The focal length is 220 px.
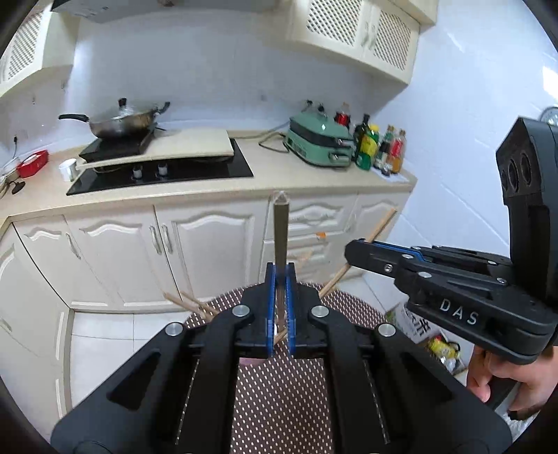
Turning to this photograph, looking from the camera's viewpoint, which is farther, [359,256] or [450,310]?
[359,256]

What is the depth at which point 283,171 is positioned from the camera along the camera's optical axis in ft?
2.696

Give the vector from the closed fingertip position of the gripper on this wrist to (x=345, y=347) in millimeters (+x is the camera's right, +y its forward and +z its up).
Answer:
(21, -75, -6)

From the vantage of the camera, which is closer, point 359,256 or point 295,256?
point 359,256

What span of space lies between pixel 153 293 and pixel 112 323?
1.347 ft

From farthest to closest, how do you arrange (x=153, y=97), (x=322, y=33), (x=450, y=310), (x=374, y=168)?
(x=374, y=168)
(x=153, y=97)
(x=322, y=33)
(x=450, y=310)

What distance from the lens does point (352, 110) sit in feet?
3.955

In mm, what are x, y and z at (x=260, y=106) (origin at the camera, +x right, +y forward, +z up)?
(-104, 1043, 582)

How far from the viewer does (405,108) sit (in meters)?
0.955

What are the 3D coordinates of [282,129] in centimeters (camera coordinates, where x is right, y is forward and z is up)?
(1.2, 114.5, 48.6)

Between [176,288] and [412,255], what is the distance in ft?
3.218

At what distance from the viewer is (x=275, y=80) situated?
0.972m

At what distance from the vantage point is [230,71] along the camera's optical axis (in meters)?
0.873

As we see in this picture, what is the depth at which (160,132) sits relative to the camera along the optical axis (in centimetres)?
82.0

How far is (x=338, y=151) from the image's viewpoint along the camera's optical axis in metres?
0.854

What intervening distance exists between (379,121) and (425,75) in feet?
1.487

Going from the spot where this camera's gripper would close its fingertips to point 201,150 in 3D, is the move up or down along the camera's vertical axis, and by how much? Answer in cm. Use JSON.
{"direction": "up", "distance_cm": 26.3}

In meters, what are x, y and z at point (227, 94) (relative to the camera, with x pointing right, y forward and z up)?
(-0.269, 0.947, 0.616)

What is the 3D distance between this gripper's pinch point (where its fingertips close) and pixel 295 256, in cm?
87.3

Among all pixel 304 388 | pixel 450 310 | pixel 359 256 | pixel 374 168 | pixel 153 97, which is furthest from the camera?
pixel 374 168

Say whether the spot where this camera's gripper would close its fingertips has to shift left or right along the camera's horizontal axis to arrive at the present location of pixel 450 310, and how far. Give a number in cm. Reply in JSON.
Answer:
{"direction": "right", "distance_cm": 6.4}

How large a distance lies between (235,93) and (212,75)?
155 mm

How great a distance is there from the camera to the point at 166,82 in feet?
2.593

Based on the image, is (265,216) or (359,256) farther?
(265,216)

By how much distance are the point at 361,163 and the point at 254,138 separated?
0.570 m

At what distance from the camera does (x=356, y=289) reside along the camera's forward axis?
1370 millimetres

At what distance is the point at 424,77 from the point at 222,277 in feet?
4.746
